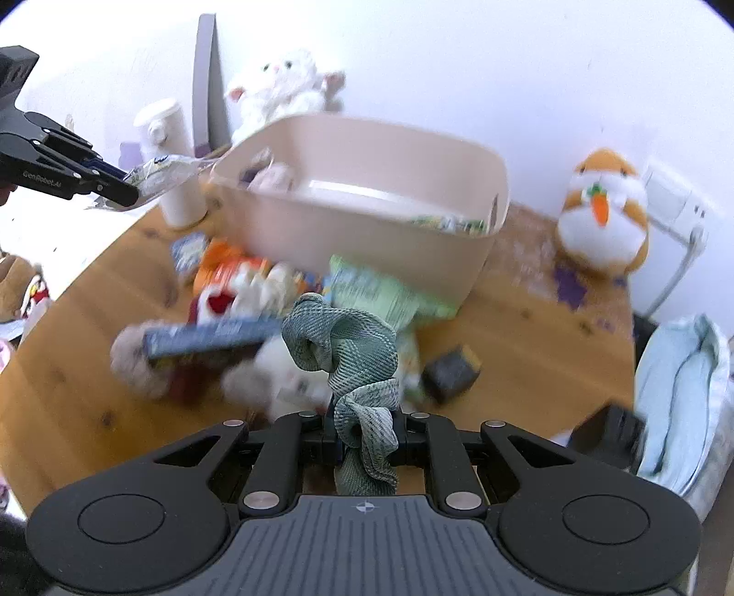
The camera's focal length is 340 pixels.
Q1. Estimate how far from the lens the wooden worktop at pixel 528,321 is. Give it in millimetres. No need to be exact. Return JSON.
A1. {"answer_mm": 330}

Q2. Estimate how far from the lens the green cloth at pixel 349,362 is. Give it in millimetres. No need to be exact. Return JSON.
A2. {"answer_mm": 108}

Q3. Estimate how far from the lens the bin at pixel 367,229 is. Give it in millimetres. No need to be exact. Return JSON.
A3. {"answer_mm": 280}

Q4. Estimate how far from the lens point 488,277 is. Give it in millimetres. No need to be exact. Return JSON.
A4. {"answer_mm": 365}

